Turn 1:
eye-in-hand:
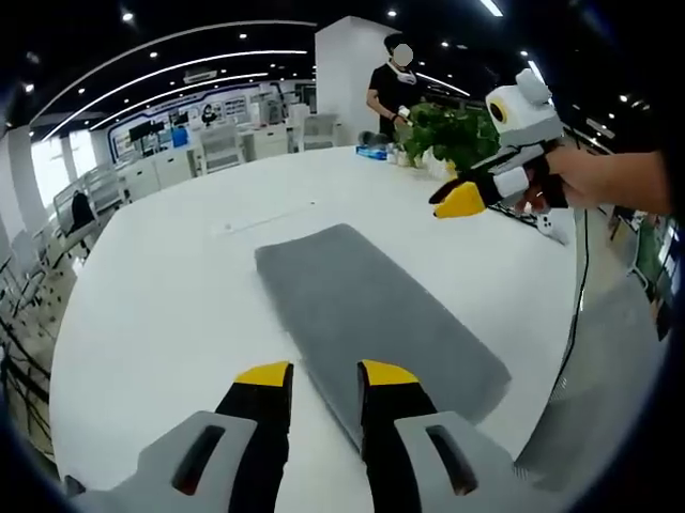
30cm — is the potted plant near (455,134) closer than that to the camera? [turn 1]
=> No.
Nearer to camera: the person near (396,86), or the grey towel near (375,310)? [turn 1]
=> The grey towel is nearer.
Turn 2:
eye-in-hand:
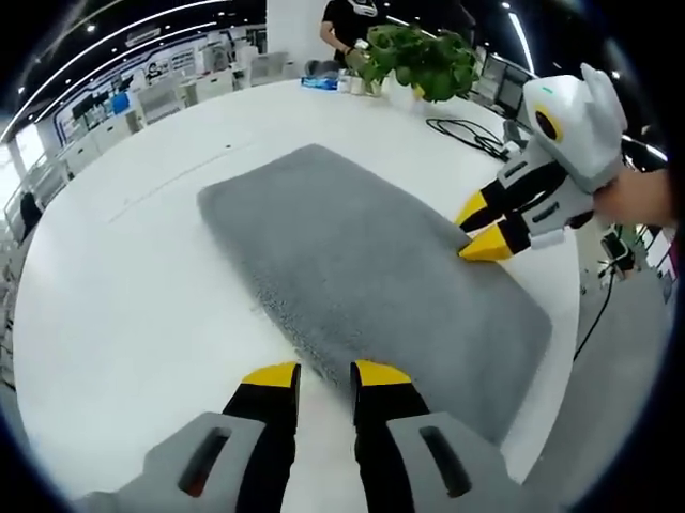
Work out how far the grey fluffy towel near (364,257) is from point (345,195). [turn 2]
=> approx 8.0cm
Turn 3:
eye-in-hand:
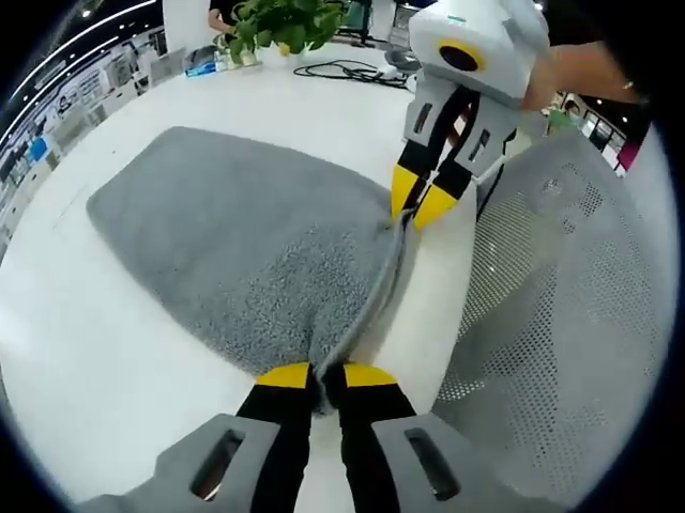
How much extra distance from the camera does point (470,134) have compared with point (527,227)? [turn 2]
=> 35.1cm, approximately.
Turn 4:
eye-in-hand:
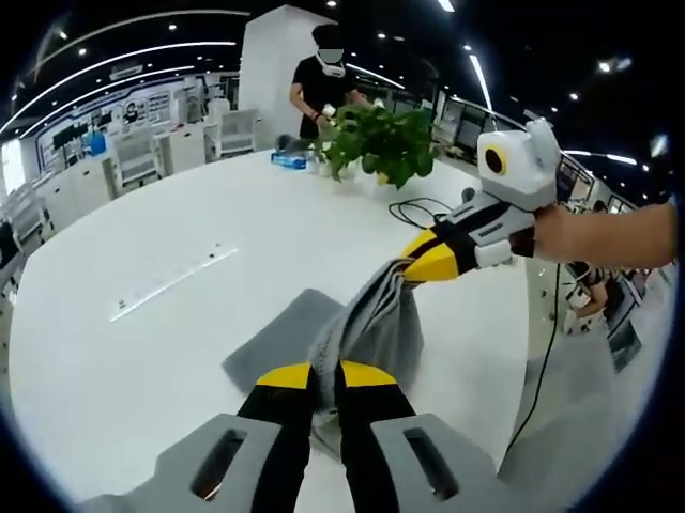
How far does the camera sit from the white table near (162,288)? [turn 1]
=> It's roughly 30.2cm from the lens.
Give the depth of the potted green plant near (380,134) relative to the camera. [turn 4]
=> That's 54.3cm.
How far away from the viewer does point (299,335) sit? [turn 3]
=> Roughly 13.0cm from the viewpoint.
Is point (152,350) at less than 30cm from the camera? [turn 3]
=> Yes.
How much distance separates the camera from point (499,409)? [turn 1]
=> 15.9cm from the camera.
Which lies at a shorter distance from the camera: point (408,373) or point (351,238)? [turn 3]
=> Point (408,373), it seems.
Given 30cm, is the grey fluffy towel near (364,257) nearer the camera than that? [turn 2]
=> Yes.
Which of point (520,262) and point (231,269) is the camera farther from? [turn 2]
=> It's point (520,262).
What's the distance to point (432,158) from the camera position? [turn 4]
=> Depth: 57.3cm.
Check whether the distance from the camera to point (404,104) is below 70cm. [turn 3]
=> Yes.
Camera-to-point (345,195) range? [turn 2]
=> I'd estimate 21.8cm.
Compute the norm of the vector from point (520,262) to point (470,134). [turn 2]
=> Estimated: 48.4cm.
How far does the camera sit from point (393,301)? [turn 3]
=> 15.4cm, roughly.
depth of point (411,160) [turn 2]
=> The depth is 32.7cm.
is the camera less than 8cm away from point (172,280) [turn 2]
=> No.
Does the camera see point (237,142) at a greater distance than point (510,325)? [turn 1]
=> Yes.
